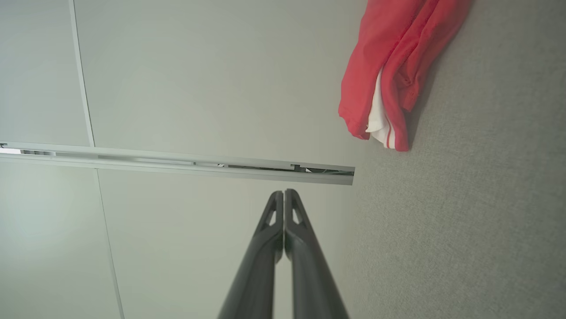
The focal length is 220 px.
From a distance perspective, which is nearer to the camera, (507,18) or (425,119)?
(507,18)

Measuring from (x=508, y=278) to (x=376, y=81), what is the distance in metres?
0.214

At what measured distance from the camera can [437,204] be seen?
207 mm

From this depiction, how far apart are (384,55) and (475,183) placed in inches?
6.44

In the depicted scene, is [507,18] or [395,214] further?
[395,214]

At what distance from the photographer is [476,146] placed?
0.173 metres

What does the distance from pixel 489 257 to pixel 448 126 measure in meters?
0.115

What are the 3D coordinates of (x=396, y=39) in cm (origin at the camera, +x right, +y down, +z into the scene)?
(12.6, -13.1, 23.6)

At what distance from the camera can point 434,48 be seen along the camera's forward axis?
0.718 ft

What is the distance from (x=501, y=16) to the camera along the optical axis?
0.514 ft

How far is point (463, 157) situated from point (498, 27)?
0.341 feet

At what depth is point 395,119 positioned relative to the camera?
9.86 inches

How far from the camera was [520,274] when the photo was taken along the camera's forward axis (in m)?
0.127

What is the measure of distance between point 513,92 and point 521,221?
0.290ft

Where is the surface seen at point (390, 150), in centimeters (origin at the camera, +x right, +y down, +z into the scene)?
(15.4, -1.1, 30.9)

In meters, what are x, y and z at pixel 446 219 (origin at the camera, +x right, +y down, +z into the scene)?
(0.148, 0.054, 0.194)

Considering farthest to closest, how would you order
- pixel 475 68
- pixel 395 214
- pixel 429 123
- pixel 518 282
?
pixel 395 214 > pixel 429 123 > pixel 475 68 > pixel 518 282

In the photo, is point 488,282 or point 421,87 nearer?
point 488,282

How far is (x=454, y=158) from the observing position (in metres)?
0.193

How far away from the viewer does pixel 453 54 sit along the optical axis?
203mm

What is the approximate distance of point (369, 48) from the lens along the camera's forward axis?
0.256 meters

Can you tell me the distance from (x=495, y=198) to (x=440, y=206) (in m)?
0.053

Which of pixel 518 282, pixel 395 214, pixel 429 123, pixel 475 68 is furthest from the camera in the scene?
pixel 395 214
